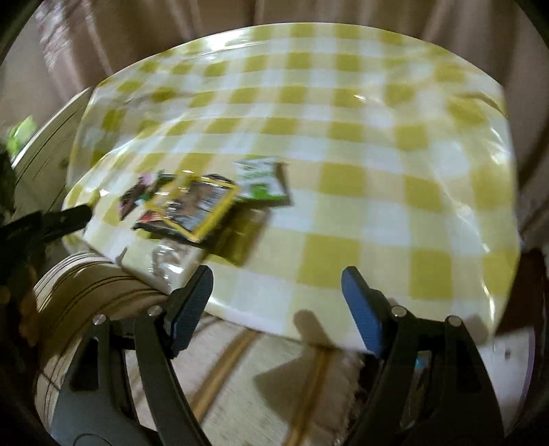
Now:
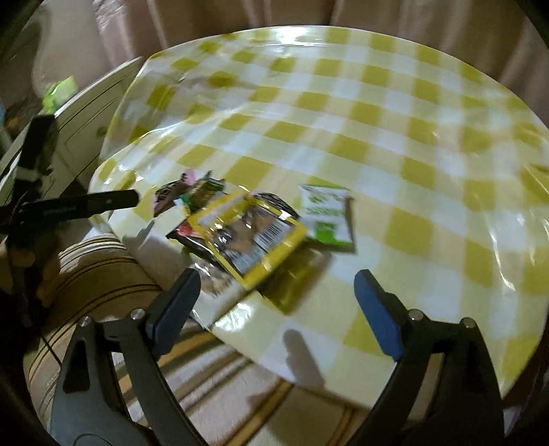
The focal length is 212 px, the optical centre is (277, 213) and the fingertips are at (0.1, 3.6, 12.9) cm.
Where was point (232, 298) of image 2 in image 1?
[193, 264]
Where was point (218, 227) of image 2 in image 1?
[169, 203]
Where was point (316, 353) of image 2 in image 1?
[273, 296]
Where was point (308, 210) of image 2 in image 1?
[242, 177]
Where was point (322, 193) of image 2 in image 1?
[254, 163]
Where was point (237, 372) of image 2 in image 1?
[204, 328]
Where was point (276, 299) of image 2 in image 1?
[229, 256]
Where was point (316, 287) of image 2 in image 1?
[262, 239]
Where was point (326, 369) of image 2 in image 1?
[285, 308]
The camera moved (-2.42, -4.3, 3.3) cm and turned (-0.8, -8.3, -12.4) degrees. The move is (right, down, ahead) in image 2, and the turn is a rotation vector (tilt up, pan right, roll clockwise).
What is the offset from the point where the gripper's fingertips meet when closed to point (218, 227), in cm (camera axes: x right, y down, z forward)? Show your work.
In image 1: (169, 203)
Lens distortion: too large to triangulate
Estimated depth ≈ 16.6 cm
Right of the camera ≈ -4.8 cm
Down from the camera ≈ 1.1 cm
Offset = (right, down, depth) − fingertips = (-4.8, 1.1, 16.6) − (0.1, 3.6, 12.9) = (-4.9, -2.5, 3.7) cm
Between the fingers? no
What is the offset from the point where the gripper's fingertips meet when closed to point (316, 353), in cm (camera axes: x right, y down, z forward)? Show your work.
In image 1: (273, 296)
Lens distortion: too large to triangulate
Estimated depth ≈ 14.2 cm
Right of the camera ≈ 3.2 cm
Down from the camera ≈ 11.3 cm
Offset = (right, down, depth) − fingertips = (3.2, 11.3, 14.2) − (0.1, 3.6, 12.9) = (3.1, 7.7, 1.3) cm
Between the fingers? no
